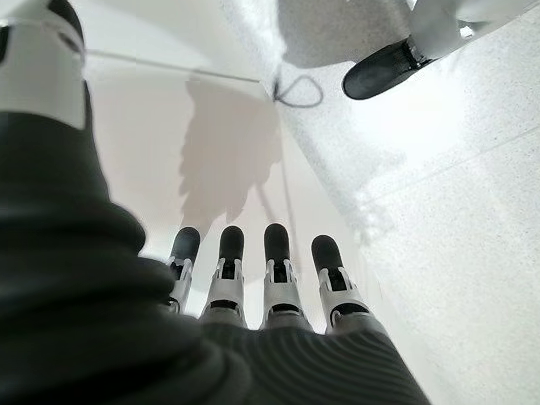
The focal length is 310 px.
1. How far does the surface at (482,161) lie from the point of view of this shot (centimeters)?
52.5 cm
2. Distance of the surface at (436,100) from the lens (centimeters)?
50.6 cm
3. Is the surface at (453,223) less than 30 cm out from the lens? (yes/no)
No
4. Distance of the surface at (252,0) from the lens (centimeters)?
49.4 cm
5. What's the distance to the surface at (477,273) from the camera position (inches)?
23.1 in
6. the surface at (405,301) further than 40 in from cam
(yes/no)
No
